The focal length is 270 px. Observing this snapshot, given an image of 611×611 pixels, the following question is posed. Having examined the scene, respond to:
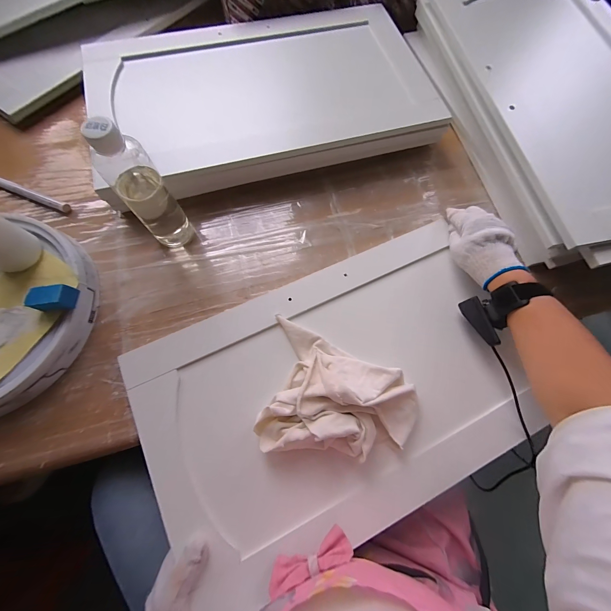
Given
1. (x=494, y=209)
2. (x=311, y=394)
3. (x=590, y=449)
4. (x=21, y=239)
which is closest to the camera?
(x=590, y=449)

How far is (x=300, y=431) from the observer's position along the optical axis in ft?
1.064

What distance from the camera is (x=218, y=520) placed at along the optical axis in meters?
0.324

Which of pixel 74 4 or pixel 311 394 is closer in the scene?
pixel 311 394

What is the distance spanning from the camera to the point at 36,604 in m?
0.820

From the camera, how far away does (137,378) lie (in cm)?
36.3

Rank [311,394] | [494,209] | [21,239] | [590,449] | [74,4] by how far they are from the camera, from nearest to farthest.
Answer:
[590,449], [311,394], [21,239], [494,209], [74,4]

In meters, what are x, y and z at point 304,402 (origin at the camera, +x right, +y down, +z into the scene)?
(-0.001, 0.118, 0.329)

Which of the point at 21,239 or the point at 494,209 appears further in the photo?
the point at 494,209

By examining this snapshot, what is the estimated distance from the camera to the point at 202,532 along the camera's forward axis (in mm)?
316

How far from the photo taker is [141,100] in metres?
0.495

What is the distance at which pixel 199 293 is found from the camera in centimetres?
41.9

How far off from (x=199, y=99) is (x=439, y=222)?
1.793ft

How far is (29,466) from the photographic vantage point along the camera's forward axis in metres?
0.339

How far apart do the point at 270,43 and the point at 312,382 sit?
69.2cm

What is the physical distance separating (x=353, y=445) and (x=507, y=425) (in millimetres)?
217

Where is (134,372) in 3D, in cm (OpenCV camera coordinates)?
(-23.1, 9.0, 36.5)

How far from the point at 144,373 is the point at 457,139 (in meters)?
0.690

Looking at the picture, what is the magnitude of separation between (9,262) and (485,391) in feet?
2.226

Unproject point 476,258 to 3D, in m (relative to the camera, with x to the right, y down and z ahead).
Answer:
(0.237, -0.066, 0.376)

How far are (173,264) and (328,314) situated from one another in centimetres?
26.1

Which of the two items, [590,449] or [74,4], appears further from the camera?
[74,4]

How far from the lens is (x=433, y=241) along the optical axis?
0.441m
